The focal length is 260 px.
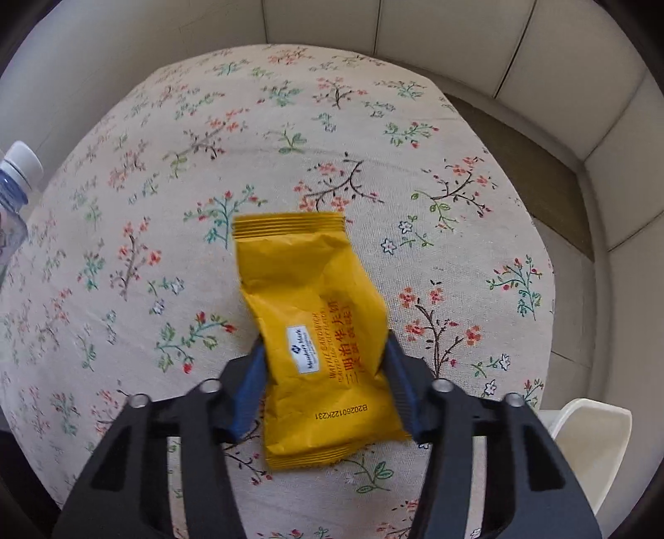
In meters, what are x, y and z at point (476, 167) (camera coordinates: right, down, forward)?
(0.120, -0.087, 0.167)

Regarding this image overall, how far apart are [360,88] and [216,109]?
0.448 feet

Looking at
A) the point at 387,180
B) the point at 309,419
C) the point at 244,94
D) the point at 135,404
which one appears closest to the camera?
the point at 135,404

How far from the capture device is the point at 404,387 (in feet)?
0.269

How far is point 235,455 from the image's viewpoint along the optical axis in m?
0.105

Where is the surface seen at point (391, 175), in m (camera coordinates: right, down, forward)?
(0.045, -0.069, 0.163)

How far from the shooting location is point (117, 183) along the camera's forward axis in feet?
0.546

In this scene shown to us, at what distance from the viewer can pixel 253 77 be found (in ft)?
0.654

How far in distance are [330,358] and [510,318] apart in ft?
0.376

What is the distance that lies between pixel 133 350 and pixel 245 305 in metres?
0.084

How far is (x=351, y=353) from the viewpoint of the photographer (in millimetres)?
113

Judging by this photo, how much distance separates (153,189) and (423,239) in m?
0.203

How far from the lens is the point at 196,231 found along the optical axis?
0.487 feet

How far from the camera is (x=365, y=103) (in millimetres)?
187

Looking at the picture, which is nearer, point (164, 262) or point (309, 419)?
point (309, 419)

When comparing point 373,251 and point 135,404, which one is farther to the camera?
point 373,251

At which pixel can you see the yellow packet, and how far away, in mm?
(315, 327), 115 mm

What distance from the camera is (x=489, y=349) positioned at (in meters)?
0.123
